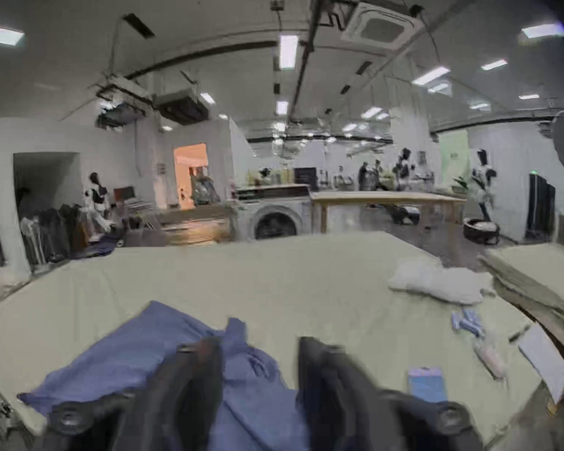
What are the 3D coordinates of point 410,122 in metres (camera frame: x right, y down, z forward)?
(4.120, -3.305, 5.452)

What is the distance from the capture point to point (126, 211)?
4.630m

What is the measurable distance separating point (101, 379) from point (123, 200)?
594.1 cm

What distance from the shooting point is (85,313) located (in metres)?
0.424

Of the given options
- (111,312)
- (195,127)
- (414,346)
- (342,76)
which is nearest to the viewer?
(414,346)

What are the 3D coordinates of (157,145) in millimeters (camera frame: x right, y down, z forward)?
(-3883, -2661, 5653)

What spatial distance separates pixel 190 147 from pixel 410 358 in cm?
734.1

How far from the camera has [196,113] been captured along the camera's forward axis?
537.3cm

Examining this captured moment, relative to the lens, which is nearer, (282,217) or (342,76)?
(282,217)

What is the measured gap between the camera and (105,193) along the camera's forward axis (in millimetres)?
3084

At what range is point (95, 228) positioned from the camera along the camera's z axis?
12.489 ft

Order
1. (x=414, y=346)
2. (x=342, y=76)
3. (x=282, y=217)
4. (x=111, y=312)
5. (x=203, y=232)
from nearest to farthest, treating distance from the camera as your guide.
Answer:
(x=414, y=346), (x=111, y=312), (x=282, y=217), (x=203, y=232), (x=342, y=76)

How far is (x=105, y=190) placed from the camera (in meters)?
3.040

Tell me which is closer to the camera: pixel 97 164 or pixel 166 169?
pixel 97 164

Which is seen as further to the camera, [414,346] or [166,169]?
[166,169]

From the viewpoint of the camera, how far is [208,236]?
1944 mm

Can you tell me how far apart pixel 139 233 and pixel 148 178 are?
7.117ft

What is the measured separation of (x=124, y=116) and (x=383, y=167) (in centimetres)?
813.1

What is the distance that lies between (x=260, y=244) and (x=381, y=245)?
2.036ft

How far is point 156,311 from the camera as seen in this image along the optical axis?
0.488 m

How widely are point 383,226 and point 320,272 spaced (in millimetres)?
4008

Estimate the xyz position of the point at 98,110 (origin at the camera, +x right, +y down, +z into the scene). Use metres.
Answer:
(-5.117, -3.575, 3.935)

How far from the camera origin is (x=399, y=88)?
5252mm
